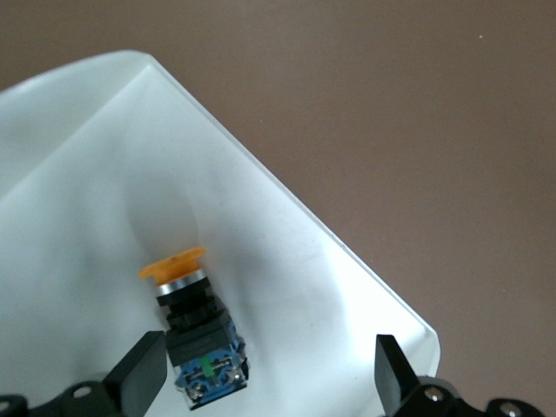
What's the lateral misalignment of the button at (189,331) relative to the jaws?
Left by 4.7 cm
